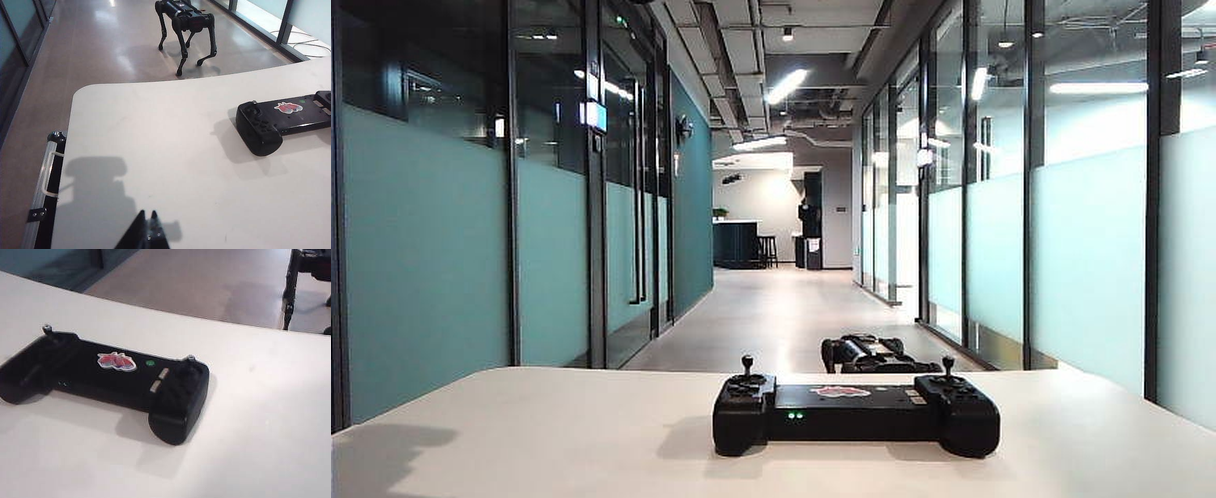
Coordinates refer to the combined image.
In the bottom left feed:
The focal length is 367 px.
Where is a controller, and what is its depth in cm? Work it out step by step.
Position in the image: (104, 379)
Edge pixels: (12, 356), (202, 405)
Size in pixels = √((202 − 12)² + (405 − 356)²) = 196 px
Real size ≈ 21.5 cm
Distance = focal length × real size / size in pixels = 367 × 21.5 / 196 = 40.3 cm
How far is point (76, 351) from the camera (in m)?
0.436
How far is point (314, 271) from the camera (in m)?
1.634
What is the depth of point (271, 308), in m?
2.160
